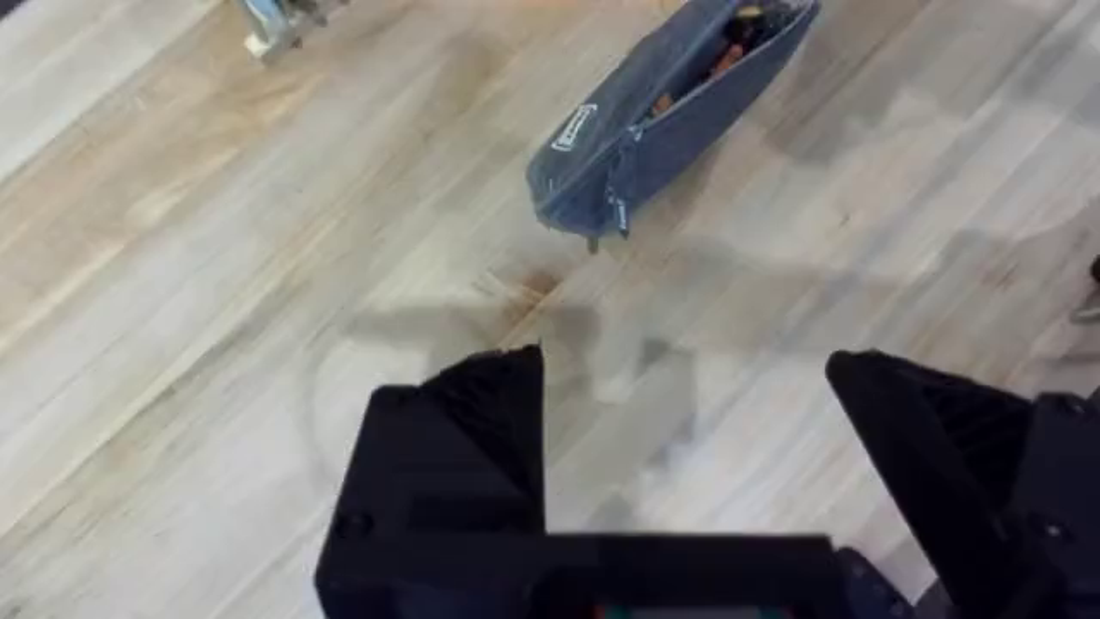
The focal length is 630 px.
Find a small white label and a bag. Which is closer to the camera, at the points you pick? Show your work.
Small white label: at (562, 145), depth ≈ 42.7 cm
Bag: at (631, 138), depth ≈ 37.5 cm
Comparison: 37.5 < 42.7
Answer: bag
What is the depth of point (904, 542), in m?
0.471
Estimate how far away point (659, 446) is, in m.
0.459
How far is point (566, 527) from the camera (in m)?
0.450
